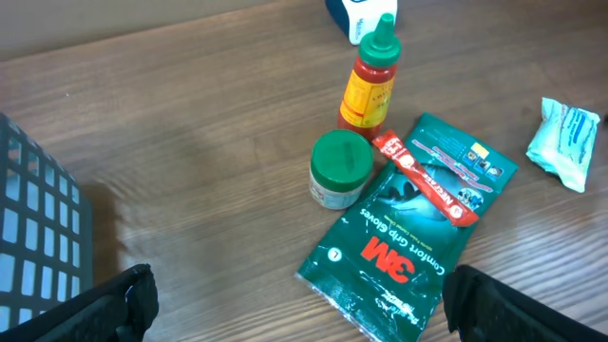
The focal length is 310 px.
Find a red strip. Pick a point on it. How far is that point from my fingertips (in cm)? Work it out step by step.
Where the fingertips would meet: at (301, 280), depth ≈ 9.5 cm
Red strip: at (425, 178), depth ≈ 38.7 cm
Ahead = object depth - fingertip depth = 38.7 - 9.5 = 29.2 cm
Right of the fingertips ≈ 15.2 cm
Down from the fingertips ≈ -2.6 cm
Total distance = √(ahead² + right² + down²) = √(29.2² + 15.2² + (-2.6)²) = 33.0 cm
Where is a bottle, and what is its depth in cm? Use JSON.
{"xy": [366, 90], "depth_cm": 33.9}
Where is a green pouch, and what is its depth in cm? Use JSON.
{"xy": [397, 258], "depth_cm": 34.6}
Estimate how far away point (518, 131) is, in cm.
44.1
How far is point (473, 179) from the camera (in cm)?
39.2
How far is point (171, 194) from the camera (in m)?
0.397
